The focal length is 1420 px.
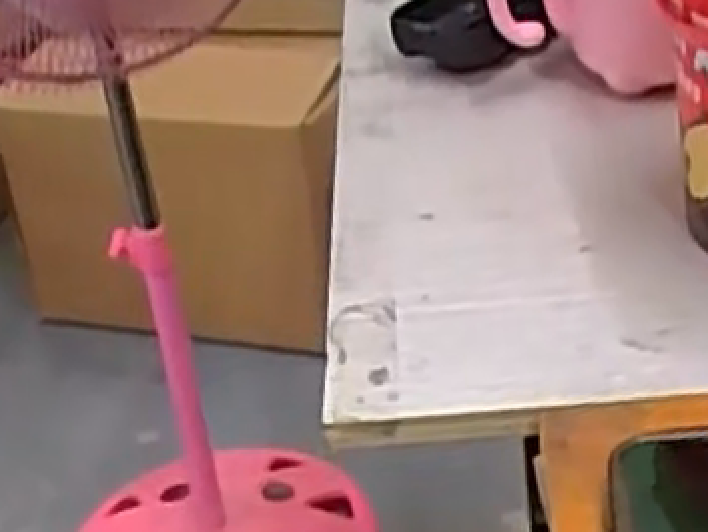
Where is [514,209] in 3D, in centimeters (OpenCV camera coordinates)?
(5.9, -2.1, 51.9)

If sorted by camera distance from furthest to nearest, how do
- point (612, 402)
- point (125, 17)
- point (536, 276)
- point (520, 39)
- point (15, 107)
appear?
point (15, 107), point (125, 17), point (520, 39), point (536, 276), point (612, 402)

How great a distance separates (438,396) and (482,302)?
49mm

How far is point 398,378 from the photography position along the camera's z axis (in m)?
0.45

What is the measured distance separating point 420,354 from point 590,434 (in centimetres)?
7.1

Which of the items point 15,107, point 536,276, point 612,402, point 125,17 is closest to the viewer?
point 612,402

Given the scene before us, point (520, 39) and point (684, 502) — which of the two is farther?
point (520, 39)

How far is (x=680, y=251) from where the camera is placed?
48.8 cm

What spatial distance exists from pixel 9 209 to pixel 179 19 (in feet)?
2.64

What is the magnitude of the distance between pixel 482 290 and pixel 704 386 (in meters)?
0.09

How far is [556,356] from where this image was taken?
0.45 metres

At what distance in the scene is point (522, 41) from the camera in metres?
0.60

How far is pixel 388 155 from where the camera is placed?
1.878 feet

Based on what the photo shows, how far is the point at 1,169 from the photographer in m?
1.79

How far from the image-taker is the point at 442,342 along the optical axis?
465 millimetres

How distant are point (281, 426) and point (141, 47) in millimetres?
761

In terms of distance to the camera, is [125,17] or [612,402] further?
[125,17]

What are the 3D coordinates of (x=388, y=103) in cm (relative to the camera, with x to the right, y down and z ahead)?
(1.5, -7.0, 60.6)

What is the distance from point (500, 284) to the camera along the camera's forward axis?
1.591ft

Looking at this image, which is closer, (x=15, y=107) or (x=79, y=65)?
(x=79, y=65)

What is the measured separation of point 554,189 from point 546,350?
0.09m

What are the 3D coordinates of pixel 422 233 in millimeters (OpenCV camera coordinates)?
(25, -12, 515)

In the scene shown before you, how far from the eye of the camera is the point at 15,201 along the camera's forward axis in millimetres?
1787
